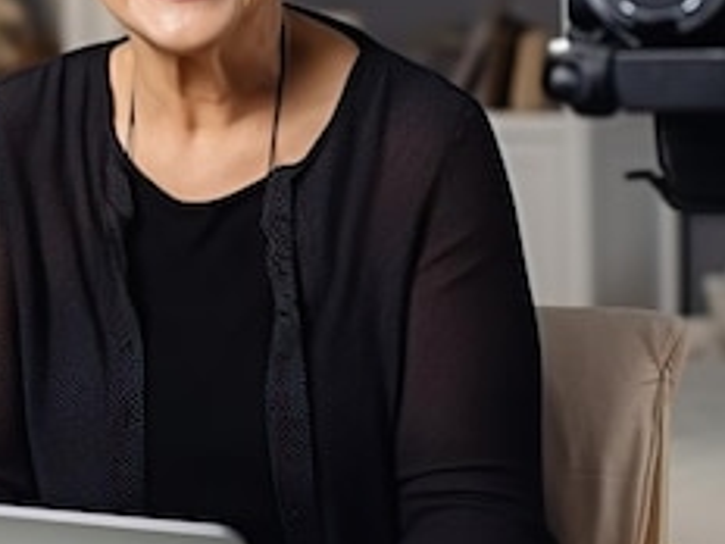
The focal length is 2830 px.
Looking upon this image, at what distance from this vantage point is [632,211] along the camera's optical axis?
430cm

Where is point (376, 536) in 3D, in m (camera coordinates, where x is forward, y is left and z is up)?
(1.78, -0.01, -0.16)

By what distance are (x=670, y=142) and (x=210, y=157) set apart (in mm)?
456

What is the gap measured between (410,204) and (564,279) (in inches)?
96.9

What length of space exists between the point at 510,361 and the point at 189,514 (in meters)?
0.24

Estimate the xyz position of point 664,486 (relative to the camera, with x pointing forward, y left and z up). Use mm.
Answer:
(1925, -201, -143)

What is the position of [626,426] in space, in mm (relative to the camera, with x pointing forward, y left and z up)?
(1890, -173, -101)

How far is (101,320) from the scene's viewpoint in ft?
5.96

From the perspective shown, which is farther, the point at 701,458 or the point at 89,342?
the point at 701,458

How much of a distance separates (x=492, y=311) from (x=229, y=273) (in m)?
0.18

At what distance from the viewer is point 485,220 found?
5.83ft

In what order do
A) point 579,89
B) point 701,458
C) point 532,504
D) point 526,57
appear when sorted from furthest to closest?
point 526,57 > point 701,458 > point 532,504 > point 579,89

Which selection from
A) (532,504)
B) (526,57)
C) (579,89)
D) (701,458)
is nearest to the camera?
(579,89)

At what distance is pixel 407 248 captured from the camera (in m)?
1.76

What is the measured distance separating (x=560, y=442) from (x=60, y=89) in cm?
41

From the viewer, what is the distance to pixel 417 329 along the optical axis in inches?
68.7

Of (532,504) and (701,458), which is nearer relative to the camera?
(532,504)

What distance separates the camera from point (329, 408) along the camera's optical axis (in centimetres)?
177

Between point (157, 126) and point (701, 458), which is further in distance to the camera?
point (701, 458)

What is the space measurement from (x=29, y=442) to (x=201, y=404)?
0.12 m

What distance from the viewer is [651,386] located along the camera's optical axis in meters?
1.90

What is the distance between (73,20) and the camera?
480cm

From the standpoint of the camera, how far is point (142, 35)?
1.77 metres
